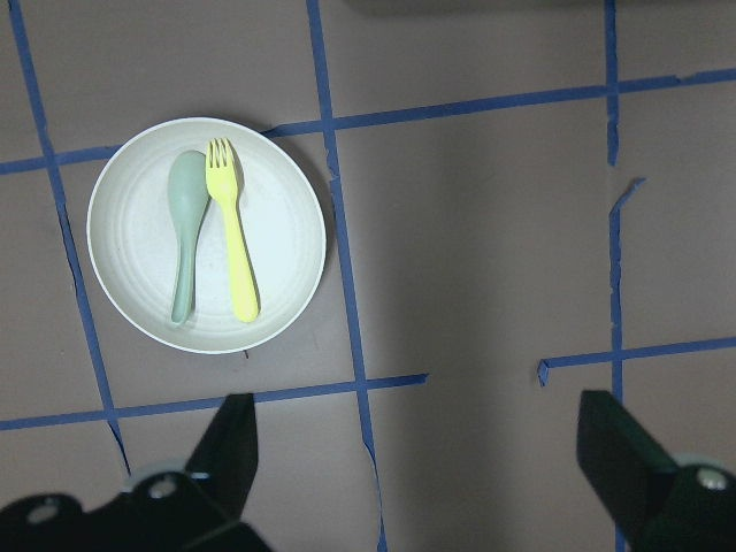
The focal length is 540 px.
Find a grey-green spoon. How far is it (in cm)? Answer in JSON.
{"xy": [188, 194], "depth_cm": 45.3}
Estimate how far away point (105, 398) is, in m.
0.51
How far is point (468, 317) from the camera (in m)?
0.49
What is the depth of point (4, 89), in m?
0.45
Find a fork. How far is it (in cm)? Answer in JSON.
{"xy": [221, 177], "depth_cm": 44.7}
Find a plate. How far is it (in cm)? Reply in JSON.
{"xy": [131, 238], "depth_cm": 47.0}
